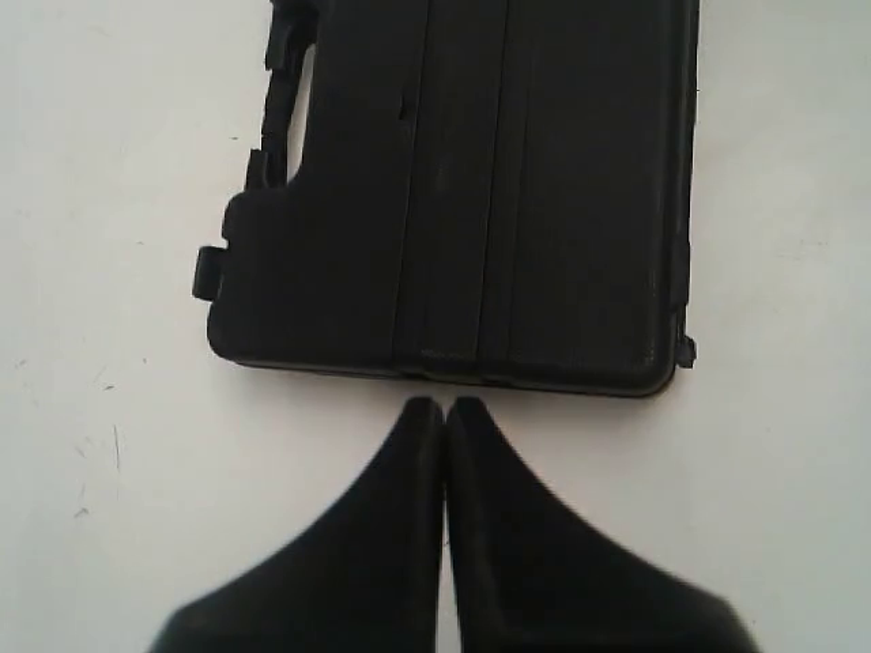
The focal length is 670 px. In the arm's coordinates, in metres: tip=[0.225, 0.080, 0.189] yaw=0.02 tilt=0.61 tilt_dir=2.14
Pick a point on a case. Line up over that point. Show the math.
Case: pixel (479, 225)
Where the gripper would land: (576, 439)
Gap right in the picture ≈ -0.033 m
Gap up in the picture ≈ 0.090 m
Picture right, in the arm's axes = (cos(yaw), sin(yaw)) = (cos(0.02), sin(0.02)) = (1.000, 0.020)
Picture up, in the arm's axes = (-sin(yaw), cos(yaw)) = (-0.020, 1.000)
Move = gap right × picture right + gap up × picture up = -0.033 × (1.000, 0.020) + 0.090 × (-0.020, 1.000) = (-0.035, 0.089) m
New position = tip + move = (0.225, 0.080) + (-0.035, 0.089) = (0.190, 0.169) m
Distance to move = √((-0.035)² + 0.089²) = 0.096 m
Lined up before the move (within 0.02 m)? 0.096 ≥ 0.02, so no
